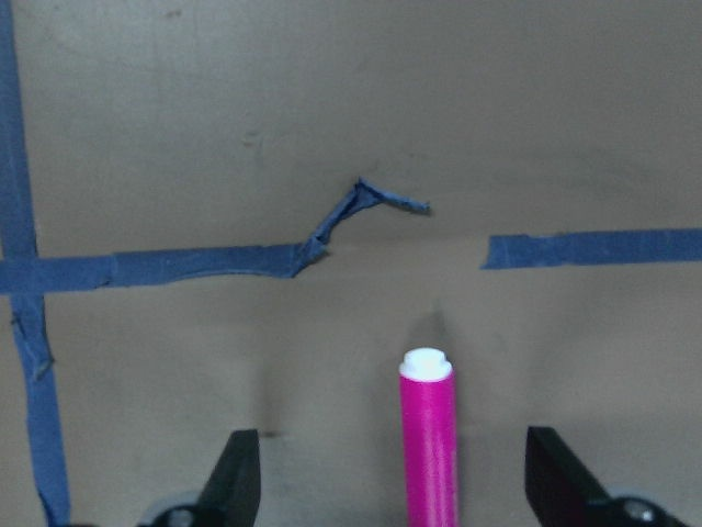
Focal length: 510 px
Question: Fingertips to the purple pen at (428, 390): how far in inches? Roughly is fine. Reply in plain English.
Answer: About 1 in from the purple pen.

